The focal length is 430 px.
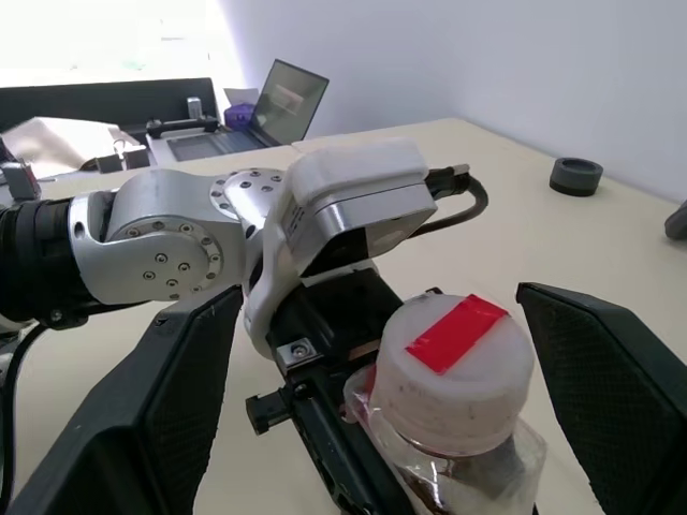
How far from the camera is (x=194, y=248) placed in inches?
7.94

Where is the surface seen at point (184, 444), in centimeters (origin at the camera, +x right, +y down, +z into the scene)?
(-2.4, 3.1, 6.9)

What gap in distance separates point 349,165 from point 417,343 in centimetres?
5.1

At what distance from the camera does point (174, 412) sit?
66mm

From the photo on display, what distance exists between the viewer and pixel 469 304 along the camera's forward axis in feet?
0.351

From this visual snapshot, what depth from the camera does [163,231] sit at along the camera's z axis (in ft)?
0.625

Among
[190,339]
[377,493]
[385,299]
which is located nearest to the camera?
[190,339]

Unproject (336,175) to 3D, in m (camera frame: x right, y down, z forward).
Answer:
(0.001, -0.021, 0.116)

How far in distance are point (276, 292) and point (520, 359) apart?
98mm

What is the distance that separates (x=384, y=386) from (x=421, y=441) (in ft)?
0.048

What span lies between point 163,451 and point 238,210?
158mm

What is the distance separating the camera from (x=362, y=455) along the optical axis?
112 mm

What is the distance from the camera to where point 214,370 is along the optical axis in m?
0.084

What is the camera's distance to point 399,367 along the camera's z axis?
0.312 ft

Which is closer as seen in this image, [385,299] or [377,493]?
[377,493]

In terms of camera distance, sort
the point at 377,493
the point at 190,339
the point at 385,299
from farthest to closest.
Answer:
the point at 385,299 > the point at 377,493 > the point at 190,339

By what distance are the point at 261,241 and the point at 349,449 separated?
0.366 feet

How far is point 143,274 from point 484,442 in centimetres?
16.2

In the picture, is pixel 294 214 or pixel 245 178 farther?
pixel 245 178

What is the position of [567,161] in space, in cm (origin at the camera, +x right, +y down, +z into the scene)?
(34.2, -13.2, 62.1)

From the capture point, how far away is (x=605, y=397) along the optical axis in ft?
0.238

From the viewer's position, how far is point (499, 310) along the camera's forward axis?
106 mm

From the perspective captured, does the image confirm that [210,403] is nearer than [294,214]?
Yes
